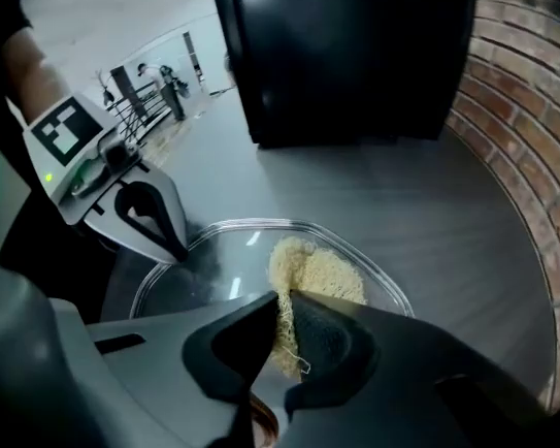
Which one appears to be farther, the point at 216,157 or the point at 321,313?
the point at 216,157

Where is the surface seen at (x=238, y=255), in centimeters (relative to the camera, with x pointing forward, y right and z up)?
(17.3, -4.7, -3.6)

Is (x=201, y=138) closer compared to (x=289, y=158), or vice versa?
(x=289, y=158)

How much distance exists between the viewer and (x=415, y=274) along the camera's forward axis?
0.135m

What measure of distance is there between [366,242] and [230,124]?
1.381 ft

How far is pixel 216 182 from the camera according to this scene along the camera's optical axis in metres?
0.245

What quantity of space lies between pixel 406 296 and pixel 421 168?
0.763ft

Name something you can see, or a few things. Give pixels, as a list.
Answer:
- yellow scrubber (314, 266)
- glass pot lid (217, 273)
- table (453, 201)
- brick wall (537, 127)

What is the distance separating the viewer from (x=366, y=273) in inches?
5.69

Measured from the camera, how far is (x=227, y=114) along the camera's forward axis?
1.347ft

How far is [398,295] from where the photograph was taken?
0.407 feet

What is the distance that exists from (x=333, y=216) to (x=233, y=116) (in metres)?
0.424

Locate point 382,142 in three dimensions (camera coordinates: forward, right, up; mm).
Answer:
(255, 207, 164)

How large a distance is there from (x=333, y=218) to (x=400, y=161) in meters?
0.190

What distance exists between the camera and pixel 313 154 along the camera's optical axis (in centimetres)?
25.3

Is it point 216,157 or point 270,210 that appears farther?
point 216,157

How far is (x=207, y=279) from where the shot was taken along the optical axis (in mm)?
162

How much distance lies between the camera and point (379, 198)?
0.624 feet
